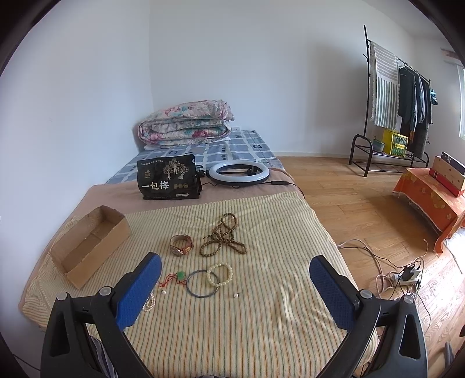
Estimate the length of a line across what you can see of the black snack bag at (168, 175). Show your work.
Actual size: about 15.5 cm
Edges: (166, 156), (171, 200)
Apparent size = sqrt((171 - 166)^2 + (200 - 156)^2) = 44 px
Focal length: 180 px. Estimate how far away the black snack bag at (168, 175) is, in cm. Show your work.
Distance from the camera = focal length * actual size / apparent size = 180 * 15.5 / 44 = 63.4 cm
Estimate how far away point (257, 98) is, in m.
1.549
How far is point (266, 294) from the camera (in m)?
0.313
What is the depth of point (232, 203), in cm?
57.5
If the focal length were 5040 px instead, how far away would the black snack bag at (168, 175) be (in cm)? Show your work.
Distance from the camera = focal length * actual size / apparent size = 5040 * 15.5 / 44 = 1775.5 cm
